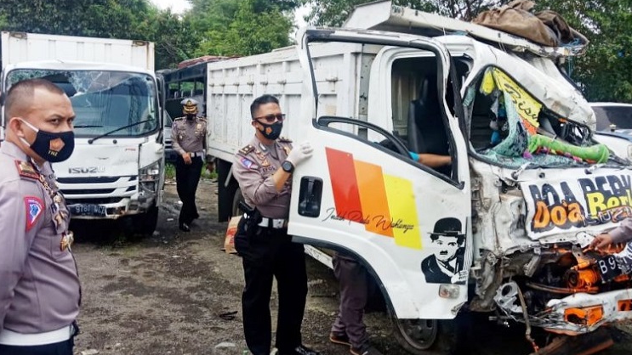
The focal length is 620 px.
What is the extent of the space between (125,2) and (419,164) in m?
19.0

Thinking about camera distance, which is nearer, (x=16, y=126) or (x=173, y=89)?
(x=16, y=126)

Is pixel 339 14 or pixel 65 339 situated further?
pixel 339 14

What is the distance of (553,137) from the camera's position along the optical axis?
13.6 ft

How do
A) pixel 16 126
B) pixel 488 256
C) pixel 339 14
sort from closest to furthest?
pixel 16 126
pixel 488 256
pixel 339 14

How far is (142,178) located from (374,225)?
4712mm

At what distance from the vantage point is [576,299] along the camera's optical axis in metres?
3.40

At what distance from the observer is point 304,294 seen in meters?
4.41

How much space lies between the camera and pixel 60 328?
7.22 ft

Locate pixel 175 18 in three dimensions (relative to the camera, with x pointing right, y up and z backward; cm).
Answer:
(-508, 577, -2260)

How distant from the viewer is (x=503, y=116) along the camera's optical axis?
4.02 m

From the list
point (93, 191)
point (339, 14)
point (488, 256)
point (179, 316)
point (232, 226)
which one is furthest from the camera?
point (339, 14)

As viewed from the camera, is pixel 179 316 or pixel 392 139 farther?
pixel 179 316

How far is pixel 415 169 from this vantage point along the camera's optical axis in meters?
3.61

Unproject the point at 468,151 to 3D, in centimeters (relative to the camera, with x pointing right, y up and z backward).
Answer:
(91, 15, -372)

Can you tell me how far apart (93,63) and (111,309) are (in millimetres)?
3577

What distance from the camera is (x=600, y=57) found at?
43.2 ft

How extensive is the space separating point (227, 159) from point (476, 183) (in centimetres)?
514

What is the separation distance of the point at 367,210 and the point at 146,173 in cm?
470

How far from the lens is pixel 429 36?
16.3ft

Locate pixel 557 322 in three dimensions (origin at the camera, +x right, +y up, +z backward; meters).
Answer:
(1.34, -0.80, -3.47)

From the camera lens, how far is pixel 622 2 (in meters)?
10.8

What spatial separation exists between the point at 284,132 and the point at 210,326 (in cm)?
223
